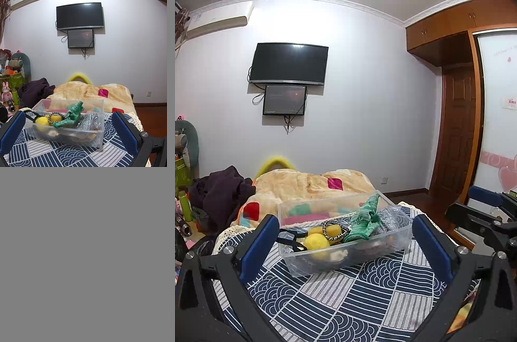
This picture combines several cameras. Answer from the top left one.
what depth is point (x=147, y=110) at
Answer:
158.6 centimetres.
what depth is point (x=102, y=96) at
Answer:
80.8 centimetres.
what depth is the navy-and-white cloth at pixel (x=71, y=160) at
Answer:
21.5 centimetres.
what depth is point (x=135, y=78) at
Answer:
157.7 centimetres.
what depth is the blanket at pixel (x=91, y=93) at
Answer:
83.9 centimetres.
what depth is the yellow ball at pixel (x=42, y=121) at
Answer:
28.7 centimetres.
